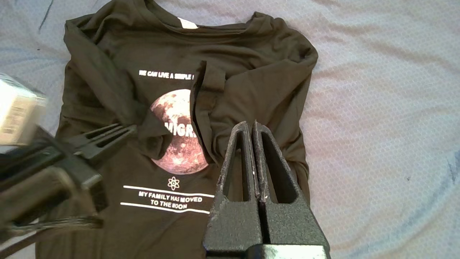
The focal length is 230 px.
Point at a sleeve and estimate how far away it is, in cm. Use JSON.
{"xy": [261, 95], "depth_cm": 36.5}
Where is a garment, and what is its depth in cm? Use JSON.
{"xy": [166, 77], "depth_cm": 37.8}
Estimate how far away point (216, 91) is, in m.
0.364
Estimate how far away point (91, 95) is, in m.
0.372
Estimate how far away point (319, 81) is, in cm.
38.0
